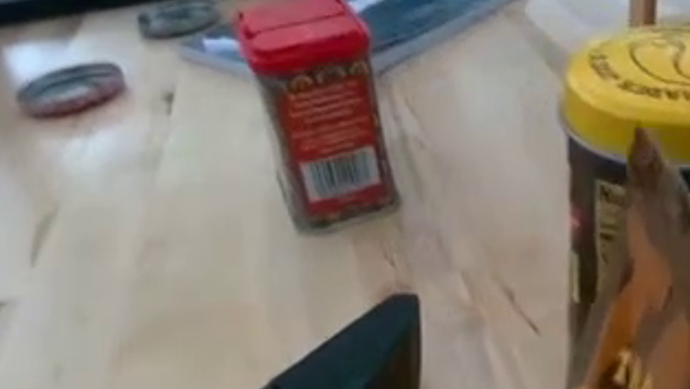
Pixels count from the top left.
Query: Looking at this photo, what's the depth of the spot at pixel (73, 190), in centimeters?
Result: 38.1
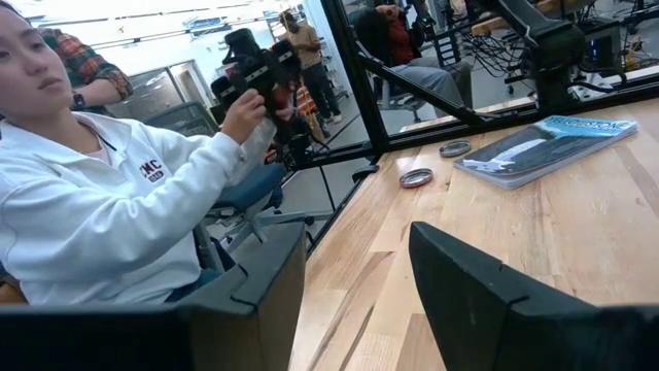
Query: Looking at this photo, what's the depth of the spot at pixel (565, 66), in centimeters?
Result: 58.4
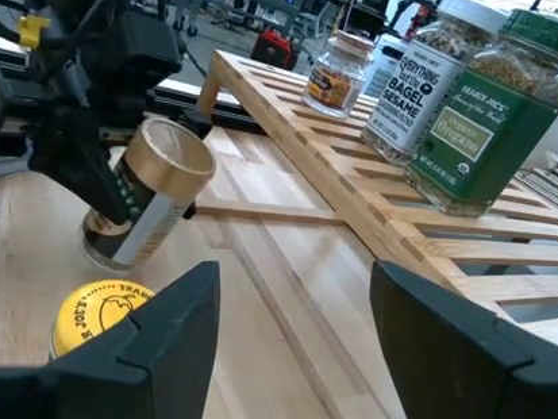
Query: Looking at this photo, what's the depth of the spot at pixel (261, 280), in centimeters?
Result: 42.0
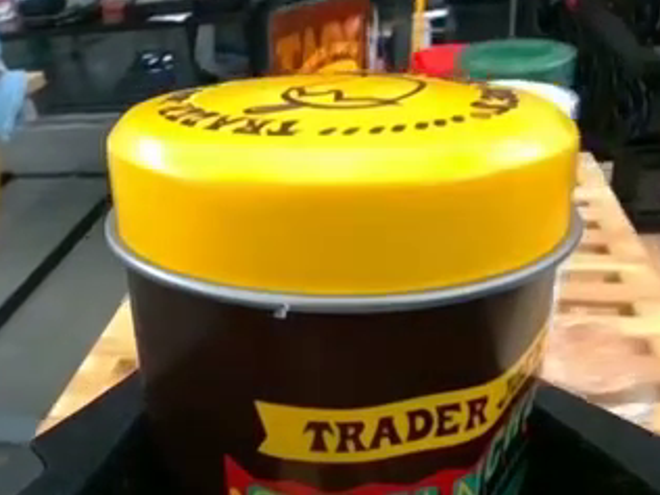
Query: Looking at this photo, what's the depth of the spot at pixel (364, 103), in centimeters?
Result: 7.4
